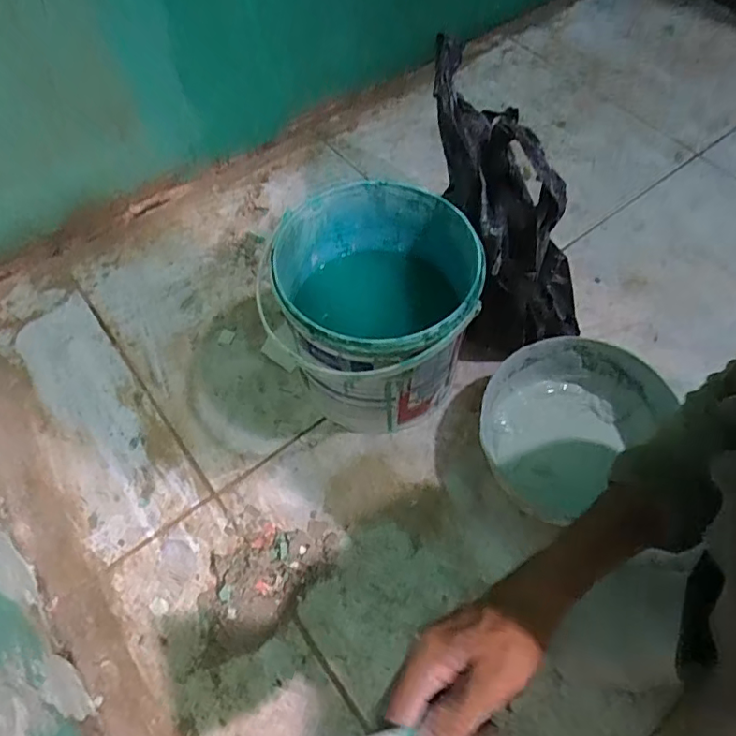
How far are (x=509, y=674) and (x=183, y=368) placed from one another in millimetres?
467

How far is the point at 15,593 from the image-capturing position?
0.477 meters

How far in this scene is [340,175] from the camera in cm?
79.0

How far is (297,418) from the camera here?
0.598m

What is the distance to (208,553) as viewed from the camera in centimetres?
53.0

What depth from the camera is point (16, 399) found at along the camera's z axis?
24.08 inches

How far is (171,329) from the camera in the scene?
66.4 cm

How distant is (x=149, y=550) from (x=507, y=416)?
1.254 ft

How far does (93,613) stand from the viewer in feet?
1.658

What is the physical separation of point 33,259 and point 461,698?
0.702 metres

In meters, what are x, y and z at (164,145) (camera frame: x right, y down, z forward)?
(-0.273, -0.298, 0.737)

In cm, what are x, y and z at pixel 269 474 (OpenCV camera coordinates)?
(-10.2, 11.0, 57.0)

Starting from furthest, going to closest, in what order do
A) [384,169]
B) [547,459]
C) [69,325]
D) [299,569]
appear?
[384,169] → [69,325] → [547,459] → [299,569]

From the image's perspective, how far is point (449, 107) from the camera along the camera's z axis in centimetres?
45.5

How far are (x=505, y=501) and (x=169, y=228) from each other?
0.557 meters

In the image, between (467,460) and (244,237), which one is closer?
(467,460)

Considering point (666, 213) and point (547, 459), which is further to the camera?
point (666, 213)

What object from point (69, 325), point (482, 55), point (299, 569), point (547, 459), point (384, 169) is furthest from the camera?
point (482, 55)

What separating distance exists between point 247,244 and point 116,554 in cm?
40.0

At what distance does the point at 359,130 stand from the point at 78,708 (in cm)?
78.4

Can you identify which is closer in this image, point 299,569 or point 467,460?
point 299,569

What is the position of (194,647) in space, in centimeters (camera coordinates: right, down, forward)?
(-15.4, 24.8, 48.9)

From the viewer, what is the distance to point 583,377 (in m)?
0.585
